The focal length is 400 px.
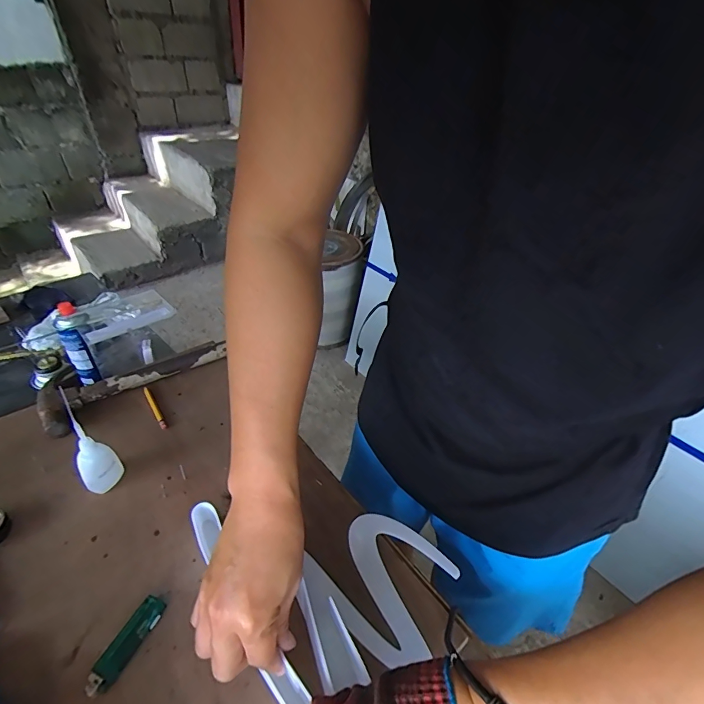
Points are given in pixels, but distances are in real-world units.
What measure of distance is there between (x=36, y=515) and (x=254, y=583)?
342mm

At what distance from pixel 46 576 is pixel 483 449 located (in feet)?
1.56

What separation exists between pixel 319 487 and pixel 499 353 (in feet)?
1.09

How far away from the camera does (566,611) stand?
564mm

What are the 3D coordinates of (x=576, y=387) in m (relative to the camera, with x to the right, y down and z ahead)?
(0.139, 0.022, 0.247)

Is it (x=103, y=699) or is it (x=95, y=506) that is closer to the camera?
(x=103, y=699)

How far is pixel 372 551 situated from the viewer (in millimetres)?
458

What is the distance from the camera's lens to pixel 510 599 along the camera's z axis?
51.1 centimetres

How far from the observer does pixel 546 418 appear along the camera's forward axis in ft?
0.92

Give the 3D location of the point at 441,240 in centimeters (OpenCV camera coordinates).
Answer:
(5.7, -7.0, 25.2)

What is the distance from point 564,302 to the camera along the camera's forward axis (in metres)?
0.22

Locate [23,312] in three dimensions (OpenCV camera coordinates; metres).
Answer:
(-0.884, -0.106, 1.083)

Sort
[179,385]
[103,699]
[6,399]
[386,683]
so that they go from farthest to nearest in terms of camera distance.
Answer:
1. [6,399]
2. [179,385]
3. [103,699]
4. [386,683]

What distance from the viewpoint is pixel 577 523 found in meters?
0.43

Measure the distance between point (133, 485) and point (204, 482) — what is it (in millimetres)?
87

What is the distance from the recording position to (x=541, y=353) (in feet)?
0.82

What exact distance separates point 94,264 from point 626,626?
8.823 feet

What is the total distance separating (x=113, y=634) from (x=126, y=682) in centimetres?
4.6

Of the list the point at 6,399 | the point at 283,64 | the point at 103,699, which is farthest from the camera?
the point at 6,399

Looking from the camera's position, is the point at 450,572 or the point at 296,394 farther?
the point at 450,572

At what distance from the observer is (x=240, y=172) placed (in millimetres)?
327

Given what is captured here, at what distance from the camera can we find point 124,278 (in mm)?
2277

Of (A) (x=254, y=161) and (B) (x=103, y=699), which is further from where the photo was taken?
(B) (x=103, y=699)
